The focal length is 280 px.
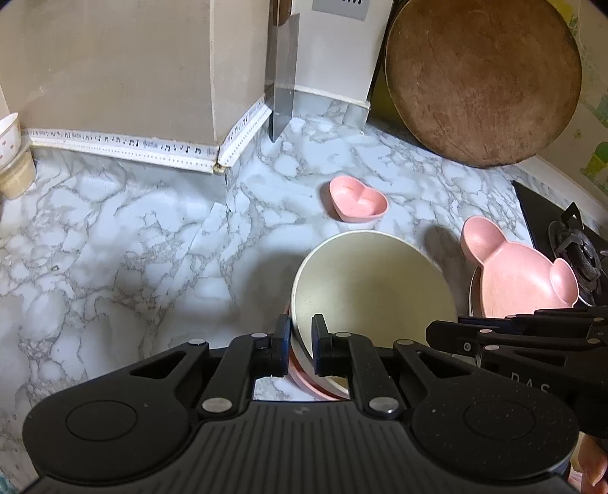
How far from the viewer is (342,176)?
357 millimetres

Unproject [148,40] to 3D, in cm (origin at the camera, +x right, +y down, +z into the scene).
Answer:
(-14.2, -19.8, 18.1)

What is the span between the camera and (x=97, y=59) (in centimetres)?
19.5

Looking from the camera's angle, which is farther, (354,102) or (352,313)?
(354,102)

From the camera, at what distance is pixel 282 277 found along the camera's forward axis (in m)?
0.290

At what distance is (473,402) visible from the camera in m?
0.052

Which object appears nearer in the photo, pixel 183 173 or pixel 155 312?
pixel 155 312

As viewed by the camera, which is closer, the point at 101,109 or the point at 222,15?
the point at 222,15

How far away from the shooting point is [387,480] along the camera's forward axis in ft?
0.121

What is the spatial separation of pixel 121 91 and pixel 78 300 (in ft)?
0.771

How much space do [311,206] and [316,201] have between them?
0.011 metres

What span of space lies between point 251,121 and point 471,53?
0.350 metres

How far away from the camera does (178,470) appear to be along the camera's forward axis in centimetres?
3.8

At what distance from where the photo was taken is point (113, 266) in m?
0.266

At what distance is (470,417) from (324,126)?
49.0 centimetres

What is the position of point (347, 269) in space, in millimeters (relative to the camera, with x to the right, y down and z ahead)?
(33, 11, 199)

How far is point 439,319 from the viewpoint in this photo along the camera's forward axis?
17.3 centimetres

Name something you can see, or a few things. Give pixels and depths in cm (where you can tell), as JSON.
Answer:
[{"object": "cream bowl", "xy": [374, 289], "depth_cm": 20.7}, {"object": "pink dish", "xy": [304, 376]}, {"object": "stove burner", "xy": [578, 251]}]
